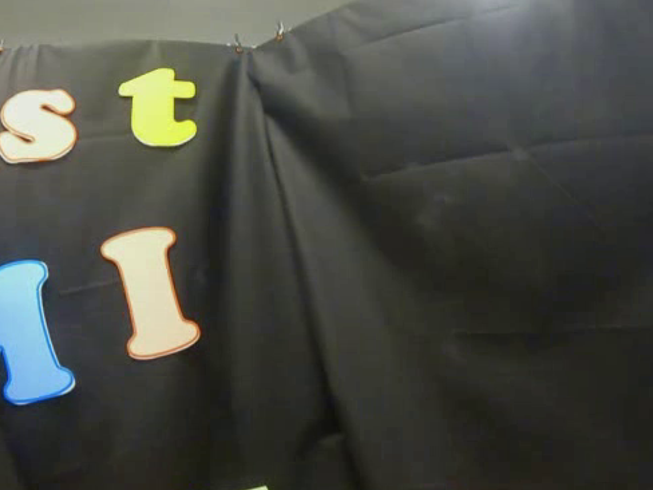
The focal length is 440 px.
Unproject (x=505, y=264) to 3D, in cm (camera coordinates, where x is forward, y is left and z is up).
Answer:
(74.1, -32.7, -2.9)

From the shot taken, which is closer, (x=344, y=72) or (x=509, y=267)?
(x=509, y=267)

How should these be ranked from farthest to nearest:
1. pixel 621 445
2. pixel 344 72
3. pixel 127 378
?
pixel 344 72
pixel 127 378
pixel 621 445

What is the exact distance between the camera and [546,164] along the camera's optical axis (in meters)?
0.692

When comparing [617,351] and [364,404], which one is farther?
[364,404]

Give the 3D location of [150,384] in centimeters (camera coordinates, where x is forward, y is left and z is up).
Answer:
(81.2, 38.0, -32.4)

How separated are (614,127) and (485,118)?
0.828 feet

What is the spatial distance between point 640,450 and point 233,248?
1000mm

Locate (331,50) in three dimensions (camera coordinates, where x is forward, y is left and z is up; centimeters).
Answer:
(102.4, -1.4, 58.8)

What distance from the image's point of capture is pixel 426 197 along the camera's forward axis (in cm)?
84.1

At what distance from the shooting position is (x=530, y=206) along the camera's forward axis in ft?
2.337

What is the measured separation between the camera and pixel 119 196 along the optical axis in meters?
0.900

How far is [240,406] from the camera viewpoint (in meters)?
0.911

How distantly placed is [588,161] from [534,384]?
47.5 centimetres

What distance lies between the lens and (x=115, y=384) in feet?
2.511

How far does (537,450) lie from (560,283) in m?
0.372

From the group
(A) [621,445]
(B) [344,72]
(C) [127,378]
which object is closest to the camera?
(A) [621,445]

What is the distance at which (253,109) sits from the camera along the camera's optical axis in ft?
3.760

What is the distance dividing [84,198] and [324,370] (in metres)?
0.699

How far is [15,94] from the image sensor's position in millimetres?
776

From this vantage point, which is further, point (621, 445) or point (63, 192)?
point (63, 192)

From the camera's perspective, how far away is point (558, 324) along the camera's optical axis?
679mm

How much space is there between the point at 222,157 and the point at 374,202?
0.439m
